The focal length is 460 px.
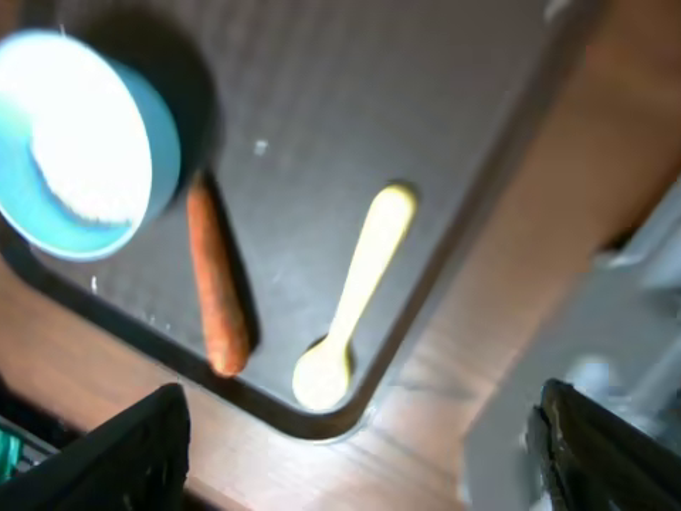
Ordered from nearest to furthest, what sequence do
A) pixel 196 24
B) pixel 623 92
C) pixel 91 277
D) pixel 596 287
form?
pixel 623 92 < pixel 596 287 < pixel 196 24 < pixel 91 277

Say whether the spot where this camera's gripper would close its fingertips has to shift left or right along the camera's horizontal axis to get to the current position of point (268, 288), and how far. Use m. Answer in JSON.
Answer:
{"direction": "left", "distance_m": 0.048}

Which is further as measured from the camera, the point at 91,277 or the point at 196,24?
the point at 91,277

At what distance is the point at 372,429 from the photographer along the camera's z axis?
0.309m

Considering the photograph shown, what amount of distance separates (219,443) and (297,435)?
0.075 meters

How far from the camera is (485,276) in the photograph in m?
0.257

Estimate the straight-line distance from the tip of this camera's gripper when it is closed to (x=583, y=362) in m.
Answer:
0.162

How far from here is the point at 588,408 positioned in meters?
0.078

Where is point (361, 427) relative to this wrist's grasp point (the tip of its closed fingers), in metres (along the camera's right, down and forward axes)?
(0.011, 0.078, 0.205)

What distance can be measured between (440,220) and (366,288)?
0.197 ft

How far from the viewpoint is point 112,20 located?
27.2 centimetres

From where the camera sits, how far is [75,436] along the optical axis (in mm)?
392

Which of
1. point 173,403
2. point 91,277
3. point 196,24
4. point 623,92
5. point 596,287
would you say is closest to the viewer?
point 173,403

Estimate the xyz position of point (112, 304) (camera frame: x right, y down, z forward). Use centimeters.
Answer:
(-16.4, 3.5, 33.6)

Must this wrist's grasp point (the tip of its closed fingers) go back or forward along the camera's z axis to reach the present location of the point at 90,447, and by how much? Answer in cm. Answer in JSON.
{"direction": "back", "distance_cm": 2.7}

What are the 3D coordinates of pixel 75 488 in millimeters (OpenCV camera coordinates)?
(-34, 30, 60)

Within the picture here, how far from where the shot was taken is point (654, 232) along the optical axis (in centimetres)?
21.3

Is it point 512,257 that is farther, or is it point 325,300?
point 325,300

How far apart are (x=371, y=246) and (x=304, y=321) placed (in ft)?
0.227

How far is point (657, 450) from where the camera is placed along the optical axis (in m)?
0.063

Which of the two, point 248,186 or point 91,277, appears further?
point 91,277

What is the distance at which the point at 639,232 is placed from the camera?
224 mm

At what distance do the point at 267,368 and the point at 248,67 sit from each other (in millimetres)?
190

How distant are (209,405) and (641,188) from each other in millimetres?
307

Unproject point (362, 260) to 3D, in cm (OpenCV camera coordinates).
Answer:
(1.3, 0.3, 27.0)

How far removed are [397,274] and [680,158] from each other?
152 millimetres

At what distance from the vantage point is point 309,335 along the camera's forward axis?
29.7 centimetres
